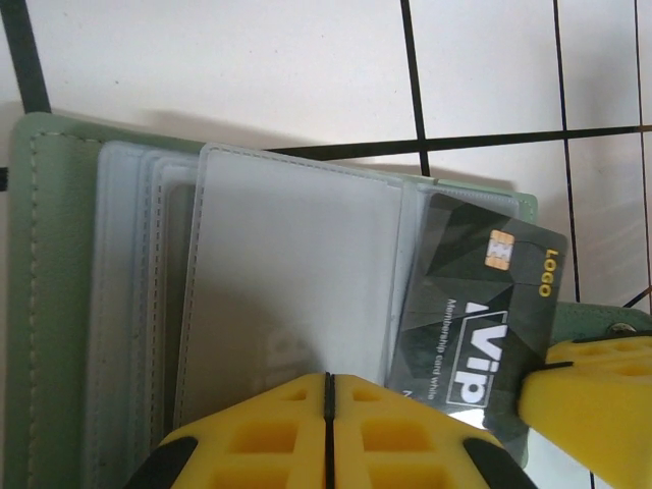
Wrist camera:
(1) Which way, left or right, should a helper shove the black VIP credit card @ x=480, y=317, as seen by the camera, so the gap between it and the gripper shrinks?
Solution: left
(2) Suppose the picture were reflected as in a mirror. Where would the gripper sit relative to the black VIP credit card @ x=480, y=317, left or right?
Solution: right
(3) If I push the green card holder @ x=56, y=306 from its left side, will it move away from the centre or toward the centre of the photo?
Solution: toward the centre
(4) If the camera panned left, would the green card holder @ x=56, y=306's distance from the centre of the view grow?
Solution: no
